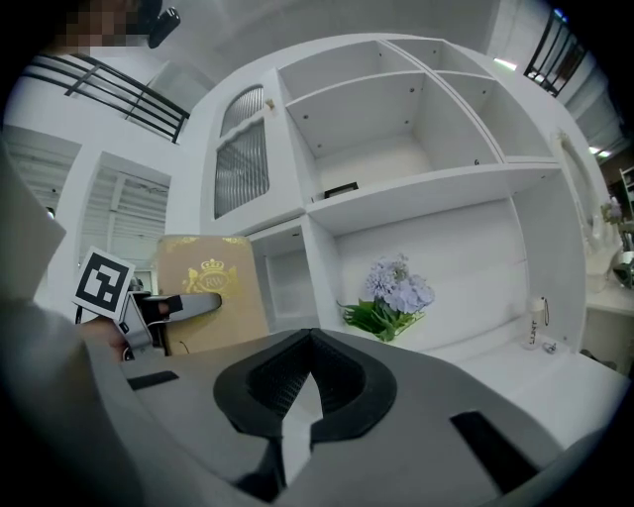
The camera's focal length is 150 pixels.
**Question:** Work out how far the spot at (x=218, y=338) is from the camera's viewpoint. Answer in cm.
**Answer:** Approx. 18.2 centimetres

**Question:** Estimate the distance that separates the spot at (x=404, y=168) and the spot at (x=218, y=338). Answer in cm.
**Answer:** Approx. 63.0 centimetres

**Question:** What is the true 3D distance from the spot at (x=329, y=302) to the spot at (x=280, y=182), in cm?
**Answer:** Approx. 23.5 centimetres

**Question:** how far away is the spot at (x=251, y=164) from the spot at (x=393, y=293)
Answer in cm.
**Answer:** Approx. 39.8 centimetres

**Question:** depth of the spot at (x=393, y=293)
Answer in cm.
**Answer:** Approx. 24.2 centimetres

**Question:** Where along the depth axis is the spot at (x=404, y=168), counting from the camera, in cm?
**Answer:** Approx. 40.6 centimetres

**Question:** Looking at this photo, what's the depth of the spot at (x=408, y=150), in cm?
**Answer:** Approx. 40.2 centimetres

